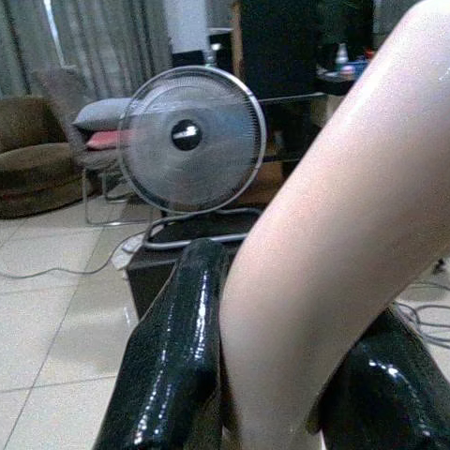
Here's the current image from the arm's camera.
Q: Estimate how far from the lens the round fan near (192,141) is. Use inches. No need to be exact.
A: 41 inches
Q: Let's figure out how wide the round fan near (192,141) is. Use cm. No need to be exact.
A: 41 centimeters
